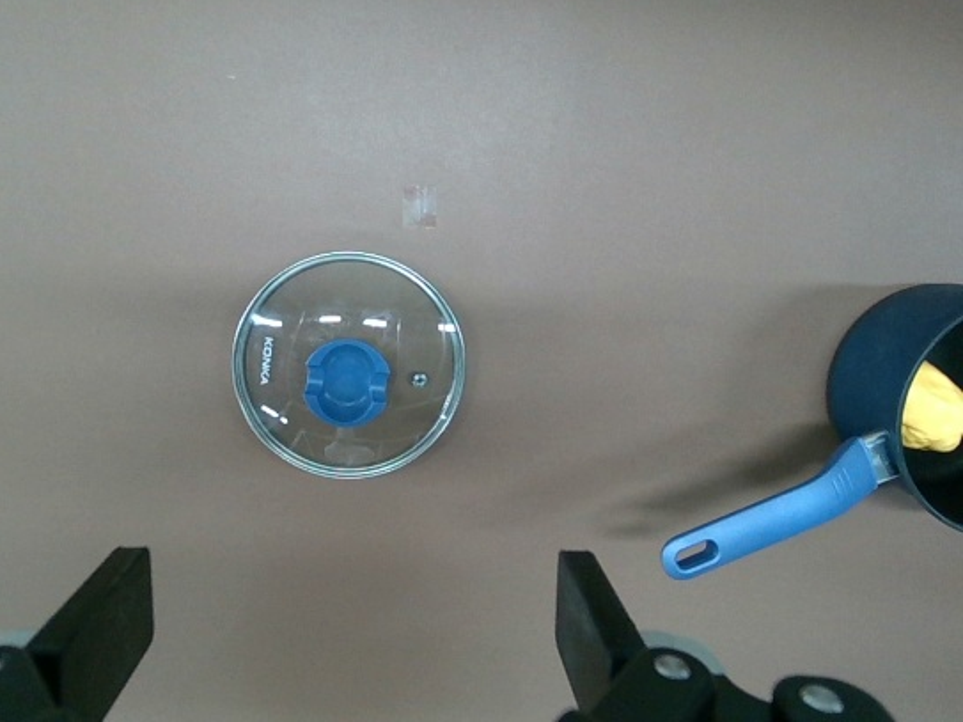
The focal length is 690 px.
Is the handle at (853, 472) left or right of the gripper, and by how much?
right 30.7 cm

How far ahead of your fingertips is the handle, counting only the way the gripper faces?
27.8 cm

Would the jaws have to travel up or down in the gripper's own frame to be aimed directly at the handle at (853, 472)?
down

